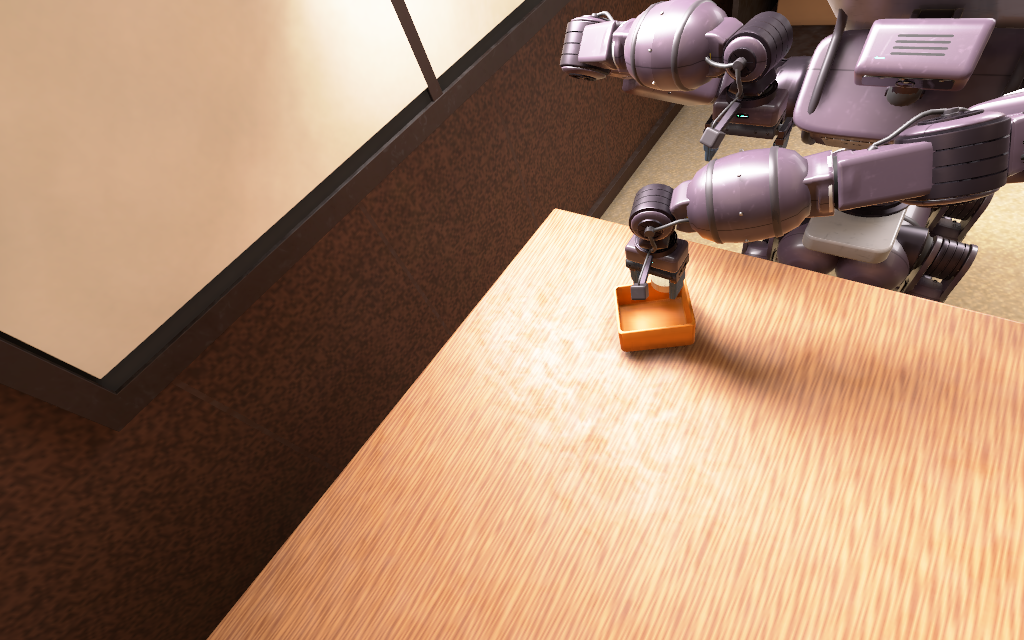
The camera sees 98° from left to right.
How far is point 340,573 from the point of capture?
0.810 meters

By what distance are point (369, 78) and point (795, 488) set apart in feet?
3.874

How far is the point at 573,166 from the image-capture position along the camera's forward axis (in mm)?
1976

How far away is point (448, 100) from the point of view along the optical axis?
1250 millimetres

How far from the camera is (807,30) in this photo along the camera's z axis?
2575 mm

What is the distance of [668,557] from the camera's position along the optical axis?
68.3cm

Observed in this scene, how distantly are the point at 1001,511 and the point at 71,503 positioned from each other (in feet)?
5.244

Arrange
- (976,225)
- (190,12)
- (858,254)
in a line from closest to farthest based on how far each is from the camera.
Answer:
(190,12) → (858,254) → (976,225)

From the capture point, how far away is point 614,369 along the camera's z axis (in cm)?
89.2

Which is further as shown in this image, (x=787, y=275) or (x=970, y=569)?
(x=787, y=275)

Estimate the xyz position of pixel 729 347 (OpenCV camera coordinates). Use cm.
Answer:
(41.0, 5.2, 85.1)

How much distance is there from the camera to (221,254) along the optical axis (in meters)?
0.933

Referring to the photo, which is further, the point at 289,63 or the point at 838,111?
the point at 289,63

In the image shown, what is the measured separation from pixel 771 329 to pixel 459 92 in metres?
1.008

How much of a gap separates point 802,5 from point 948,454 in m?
2.897

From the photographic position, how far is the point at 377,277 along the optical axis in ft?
4.407

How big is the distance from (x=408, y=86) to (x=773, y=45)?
845mm

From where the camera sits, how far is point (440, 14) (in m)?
1.144

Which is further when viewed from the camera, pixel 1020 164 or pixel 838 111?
pixel 838 111

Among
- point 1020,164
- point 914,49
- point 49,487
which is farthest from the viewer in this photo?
point 49,487

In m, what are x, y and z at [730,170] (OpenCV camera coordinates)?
(0.292, -0.200, 0.603)

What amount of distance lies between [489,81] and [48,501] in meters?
1.498

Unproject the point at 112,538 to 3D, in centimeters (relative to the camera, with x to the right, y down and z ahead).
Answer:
(-89.4, 48.9, 101.1)
